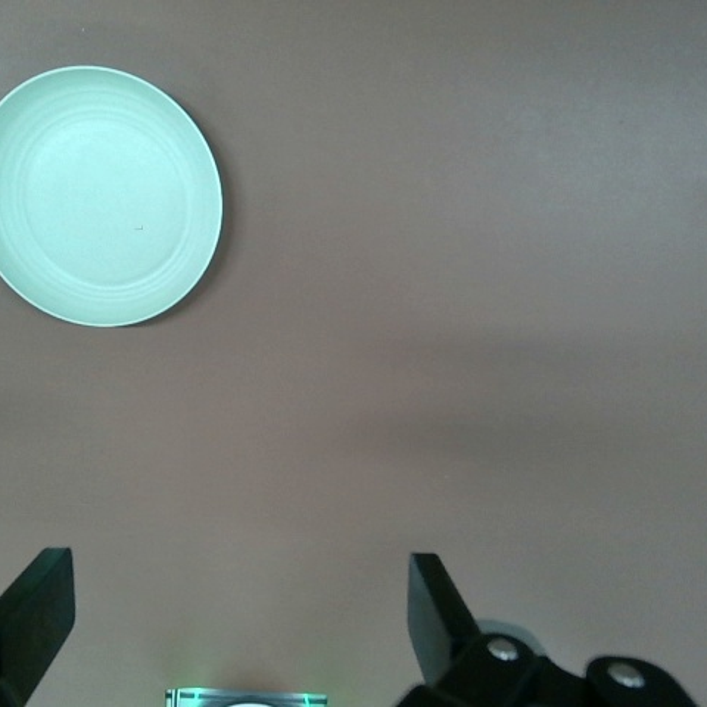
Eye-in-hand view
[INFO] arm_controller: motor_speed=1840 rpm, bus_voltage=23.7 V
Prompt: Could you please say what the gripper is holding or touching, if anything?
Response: Nothing.

Prompt: I'm aiming for the green plate at <96, 195>: left or right from here? Reply in plain English.
Response: Left, that's it.

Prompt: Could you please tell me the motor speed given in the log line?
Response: The motor speed is 1840 rpm.

Prompt: From the gripper's perspective, how far above or below its aim is the green plate at <96, 195>, in millimeters? Reply in plain English.
Response: 165mm up.

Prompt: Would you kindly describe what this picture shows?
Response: A pale mint-green round plate lies on a plain greyish-brown surface, with black gripper fingers and part of a shiny greenish object at the bottom edge.

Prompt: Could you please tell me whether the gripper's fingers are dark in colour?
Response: Yes, they are black.

